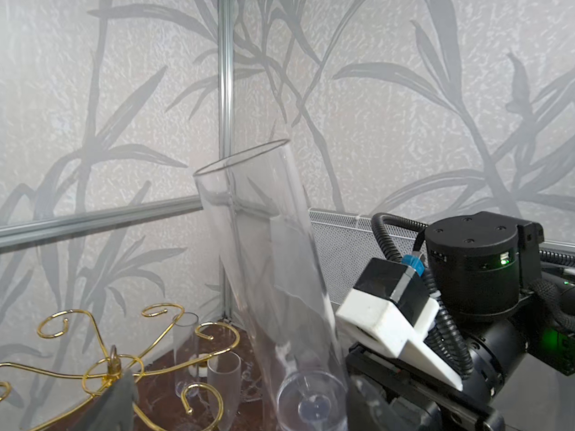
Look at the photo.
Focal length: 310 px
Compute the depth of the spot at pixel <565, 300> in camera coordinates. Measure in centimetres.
Estimated at 27.7 centimetres.

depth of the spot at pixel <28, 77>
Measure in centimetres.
That's 49.4 centimetres.

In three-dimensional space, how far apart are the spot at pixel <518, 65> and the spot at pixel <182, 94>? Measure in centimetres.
Roughly 71.4 centimetres.

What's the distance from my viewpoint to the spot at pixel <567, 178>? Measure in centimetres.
Depth: 61.1 centimetres.

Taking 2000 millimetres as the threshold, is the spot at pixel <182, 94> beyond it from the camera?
no

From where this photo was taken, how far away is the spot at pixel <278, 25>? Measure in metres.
It's 0.826 metres away.

